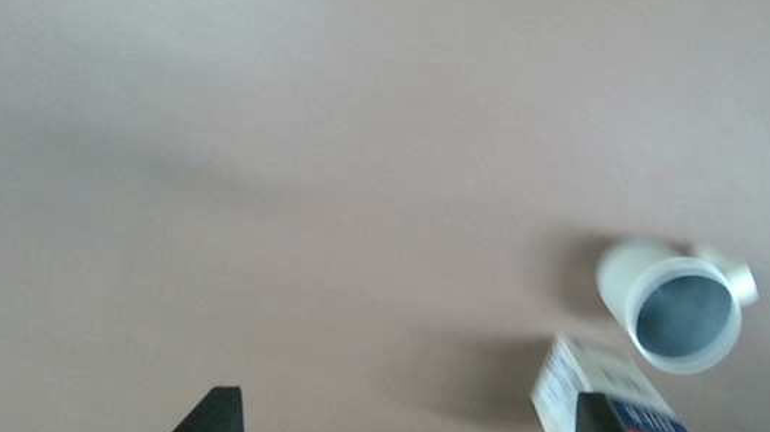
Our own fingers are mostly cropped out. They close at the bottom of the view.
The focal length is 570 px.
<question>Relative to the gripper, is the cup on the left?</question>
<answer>No.</answer>
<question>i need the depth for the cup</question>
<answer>20.2in.</answer>
